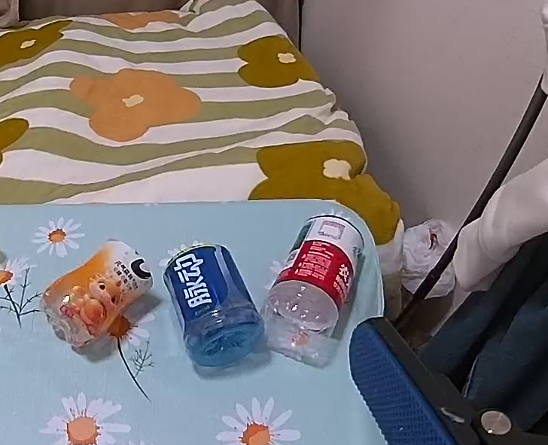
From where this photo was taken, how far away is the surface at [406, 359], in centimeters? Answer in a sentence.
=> Seen from the camera, the surface at [406, 359] lies at a depth of 10.3 centimeters.
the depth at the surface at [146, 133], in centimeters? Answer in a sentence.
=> The camera sees the surface at [146, 133] at a depth of 90.5 centimeters.
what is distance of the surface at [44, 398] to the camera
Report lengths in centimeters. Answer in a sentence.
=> The estimated depth of the surface at [44, 398] from the camera is 32.3 centimeters.
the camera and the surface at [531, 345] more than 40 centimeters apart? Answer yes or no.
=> No.
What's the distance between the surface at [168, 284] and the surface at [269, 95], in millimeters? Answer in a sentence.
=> The Euclidean distance from the surface at [168, 284] to the surface at [269, 95] measures 724 millimeters.
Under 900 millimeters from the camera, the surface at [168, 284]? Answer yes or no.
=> Yes.
